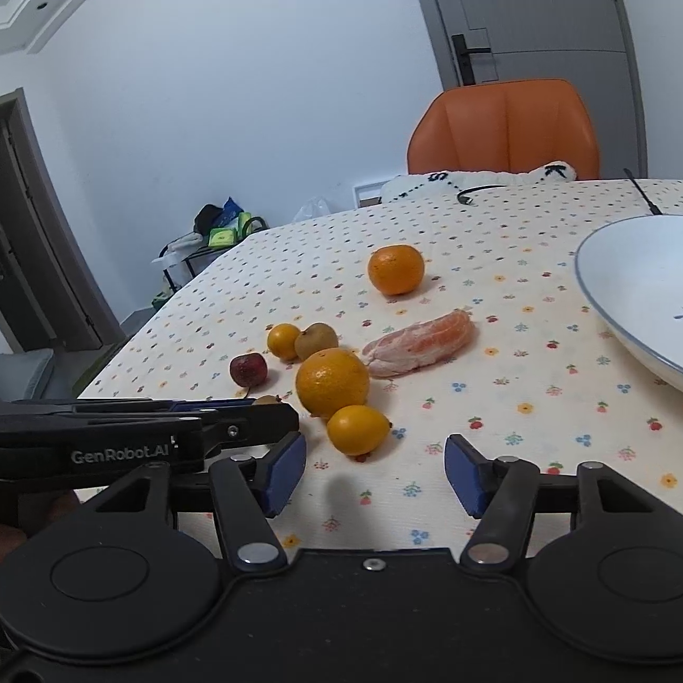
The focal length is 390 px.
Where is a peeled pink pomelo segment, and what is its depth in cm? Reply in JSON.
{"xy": [420, 344], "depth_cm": 21.4}
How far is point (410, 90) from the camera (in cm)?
140.8
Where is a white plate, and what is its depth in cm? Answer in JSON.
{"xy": [650, 271], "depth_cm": 22.2}
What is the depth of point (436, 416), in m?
0.193
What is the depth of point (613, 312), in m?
0.195
